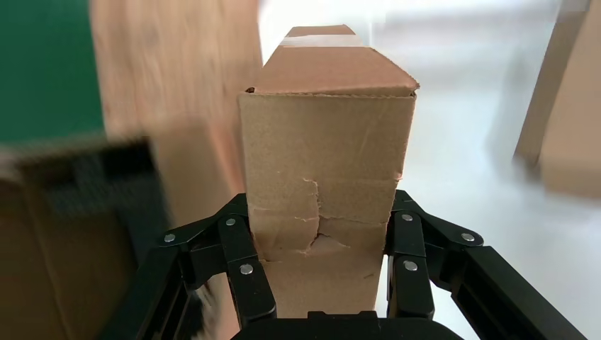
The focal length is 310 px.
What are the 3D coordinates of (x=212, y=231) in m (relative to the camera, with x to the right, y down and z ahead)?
(-0.036, 0.023, 0.125)

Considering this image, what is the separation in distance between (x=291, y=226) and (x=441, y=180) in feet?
1.27

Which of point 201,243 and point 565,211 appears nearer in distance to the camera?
point 201,243

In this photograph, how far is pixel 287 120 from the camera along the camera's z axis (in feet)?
0.31

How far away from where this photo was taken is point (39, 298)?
42.6 centimetres

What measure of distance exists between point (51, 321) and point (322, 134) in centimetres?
54.0

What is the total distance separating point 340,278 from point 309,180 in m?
0.05

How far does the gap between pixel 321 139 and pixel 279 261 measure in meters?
0.06

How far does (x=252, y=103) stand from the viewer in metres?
0.09

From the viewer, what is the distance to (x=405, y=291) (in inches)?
3.50

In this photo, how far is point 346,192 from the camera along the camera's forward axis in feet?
0.36

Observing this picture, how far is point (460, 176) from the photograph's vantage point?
1.451ft

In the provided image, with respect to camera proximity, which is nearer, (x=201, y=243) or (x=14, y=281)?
(x=201, y=243)

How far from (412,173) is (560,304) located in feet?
0.97

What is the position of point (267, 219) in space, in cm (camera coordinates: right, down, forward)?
(-1.3, 1.7, 11.7)

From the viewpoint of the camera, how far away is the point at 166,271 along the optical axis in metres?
0.10

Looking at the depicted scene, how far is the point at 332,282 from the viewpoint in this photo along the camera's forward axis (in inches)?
5.28

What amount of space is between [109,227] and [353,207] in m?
0.54

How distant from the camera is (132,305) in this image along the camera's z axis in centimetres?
8.3

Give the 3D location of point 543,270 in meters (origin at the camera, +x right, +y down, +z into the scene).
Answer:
(0.357, 0.142, 0.449)

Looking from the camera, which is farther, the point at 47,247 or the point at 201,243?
the point at 47,247
